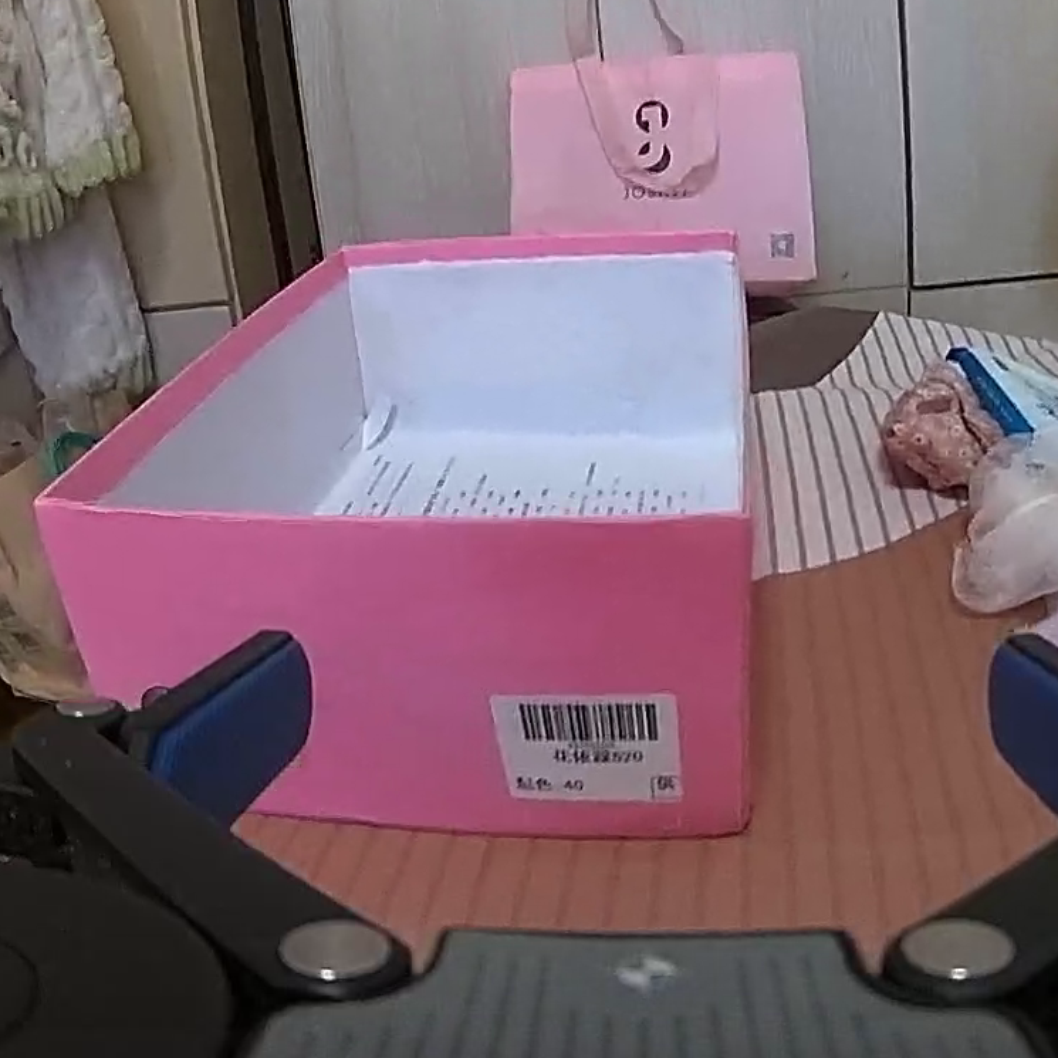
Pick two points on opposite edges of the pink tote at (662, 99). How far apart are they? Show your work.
Physical size ≈ 31.1 cm
Opposite edges: (523, 69), (805, 131)
Apparent size = √((805 − 523)² + (131 − 69)²) = 289 px
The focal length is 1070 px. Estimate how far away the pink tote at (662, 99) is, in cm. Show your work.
Depth = focal length × physical size / apparent size = 1070 × 31.1 / 289 = 115.1 cm
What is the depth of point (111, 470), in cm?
31.3
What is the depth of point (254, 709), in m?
0.119
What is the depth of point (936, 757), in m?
0.319
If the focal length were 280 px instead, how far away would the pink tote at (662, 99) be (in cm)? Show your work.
Depth = focal length × physical size / apparent size = 280 × 31.1 / 289 = 30.1 cm
